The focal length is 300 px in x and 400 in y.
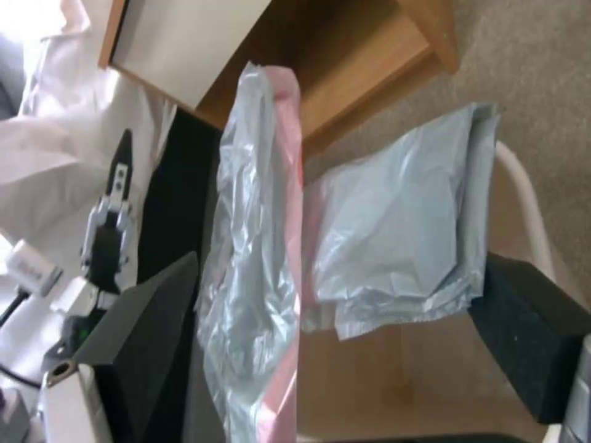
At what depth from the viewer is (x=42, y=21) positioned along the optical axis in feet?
1.74

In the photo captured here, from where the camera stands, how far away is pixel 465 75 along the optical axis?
1.544ft

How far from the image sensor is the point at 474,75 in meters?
0.46

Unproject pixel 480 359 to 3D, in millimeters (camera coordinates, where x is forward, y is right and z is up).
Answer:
(381, 239, -133)

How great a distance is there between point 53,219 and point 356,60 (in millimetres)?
536

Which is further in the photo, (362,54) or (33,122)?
(362,54)

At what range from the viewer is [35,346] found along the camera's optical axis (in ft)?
1.32

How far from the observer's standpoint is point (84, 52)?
55.0 centimetres

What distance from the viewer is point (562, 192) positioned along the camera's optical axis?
0.35 metres

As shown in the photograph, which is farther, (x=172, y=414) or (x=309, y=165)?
(x=309, y=165)

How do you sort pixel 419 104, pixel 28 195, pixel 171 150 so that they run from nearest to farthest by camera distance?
pixel 28 195 < pixel 419 104 < pixel 171 150

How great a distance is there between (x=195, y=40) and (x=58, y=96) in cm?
27.2

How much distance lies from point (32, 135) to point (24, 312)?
0.18 metres

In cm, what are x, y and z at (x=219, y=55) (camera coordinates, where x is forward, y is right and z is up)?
(47.5, -12.1, 20.0)

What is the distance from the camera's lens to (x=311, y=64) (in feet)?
2.23

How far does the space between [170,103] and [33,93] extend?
22.0 cm

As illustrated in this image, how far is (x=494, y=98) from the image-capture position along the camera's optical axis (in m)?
0.43

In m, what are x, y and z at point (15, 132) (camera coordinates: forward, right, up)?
(0.369, -0.349, 0.084)

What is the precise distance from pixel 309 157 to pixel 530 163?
1.450ft

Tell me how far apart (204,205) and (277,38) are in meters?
0.39

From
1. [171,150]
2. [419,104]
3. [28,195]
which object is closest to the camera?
[28,195]

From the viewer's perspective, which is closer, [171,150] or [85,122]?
[85,122]

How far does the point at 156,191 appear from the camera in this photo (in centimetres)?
59.0
